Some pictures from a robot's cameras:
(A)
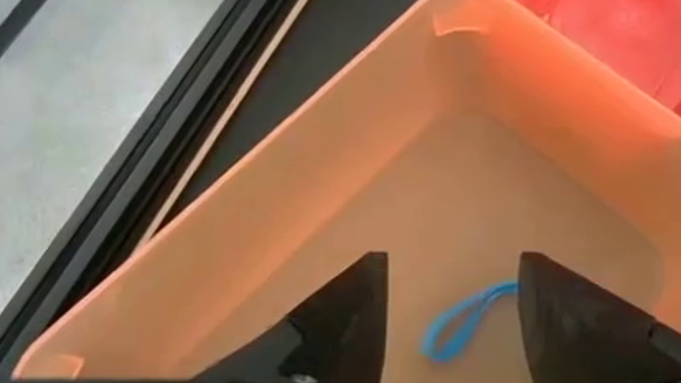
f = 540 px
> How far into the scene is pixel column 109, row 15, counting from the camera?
Pixel column 109, row 15 sits about 54.7 inches away.
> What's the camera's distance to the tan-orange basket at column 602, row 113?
Maybe 6.3 inches.
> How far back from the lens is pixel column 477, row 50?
Somewhere near 7.4 inches.
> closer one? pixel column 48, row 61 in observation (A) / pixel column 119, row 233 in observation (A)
Looks like pixel column 119, row 233 in observation (A).
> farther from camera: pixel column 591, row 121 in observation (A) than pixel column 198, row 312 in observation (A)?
no
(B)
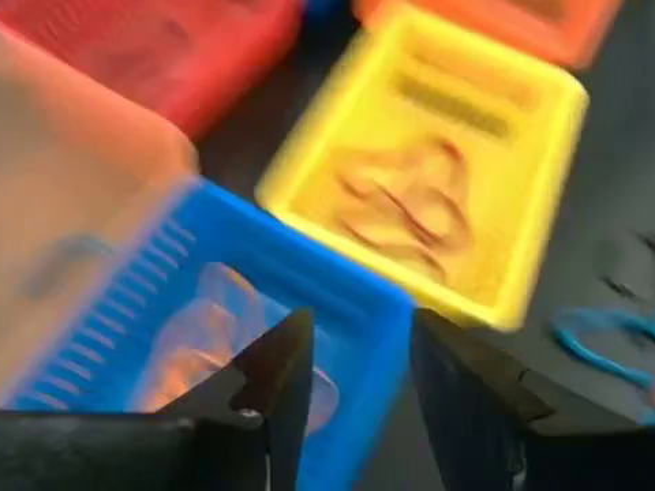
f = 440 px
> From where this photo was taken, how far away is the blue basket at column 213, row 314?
The depth is 8.5 inches.
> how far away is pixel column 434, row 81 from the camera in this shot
It's 10.6 inches away.
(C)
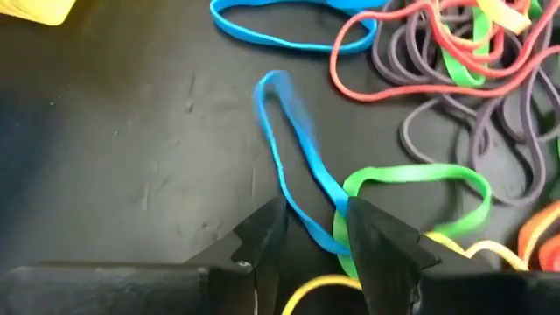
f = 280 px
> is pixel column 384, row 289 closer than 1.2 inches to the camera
no
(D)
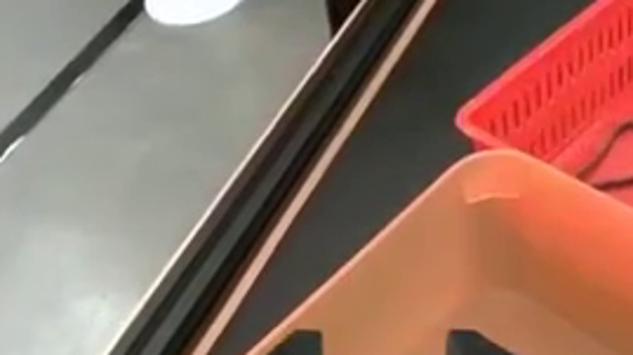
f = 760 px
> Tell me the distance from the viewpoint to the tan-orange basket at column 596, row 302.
Estimated at 10.3 inches.
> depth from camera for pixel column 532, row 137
12.7 inches from the camera.
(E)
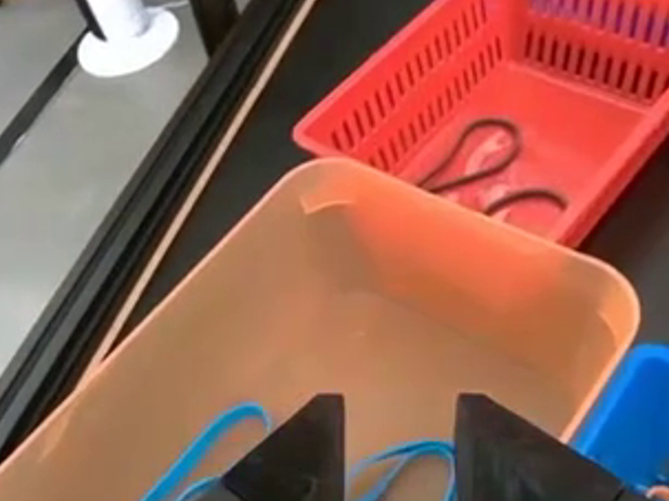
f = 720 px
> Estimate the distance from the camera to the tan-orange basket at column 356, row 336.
Around 11.0 inches.
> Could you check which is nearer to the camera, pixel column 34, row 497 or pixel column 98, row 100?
Pixel column 34, row 497, by the look of it.
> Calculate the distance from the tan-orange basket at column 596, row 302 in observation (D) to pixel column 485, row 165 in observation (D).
2.4 inches or so.
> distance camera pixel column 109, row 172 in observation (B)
9.5 inches, roughly.
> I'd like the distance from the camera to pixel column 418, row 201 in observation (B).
About 10.4 inches from the camera.
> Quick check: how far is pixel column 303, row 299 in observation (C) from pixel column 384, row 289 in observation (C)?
About 1.7 inches apart.
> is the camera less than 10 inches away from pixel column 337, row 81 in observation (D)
no
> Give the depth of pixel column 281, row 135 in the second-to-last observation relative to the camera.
Close to 14.2 inches.
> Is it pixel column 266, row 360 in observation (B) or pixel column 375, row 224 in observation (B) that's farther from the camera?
Pixel column 375, row 224 in observation (B) is the more distant one.
